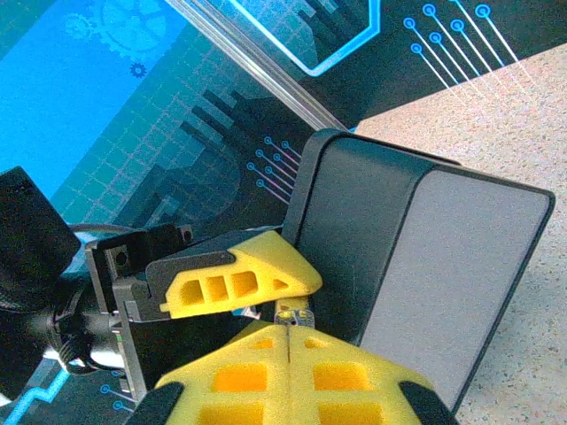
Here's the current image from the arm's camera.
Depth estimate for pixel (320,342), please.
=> Roughly 0.08m.
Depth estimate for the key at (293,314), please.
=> Roughly 0.13m.
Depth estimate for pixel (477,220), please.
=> Roughly 0.15m.
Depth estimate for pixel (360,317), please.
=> Roughly 0.14m.
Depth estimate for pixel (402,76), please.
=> Roughly 0.60m.
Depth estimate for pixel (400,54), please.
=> Roughly 0.56m.
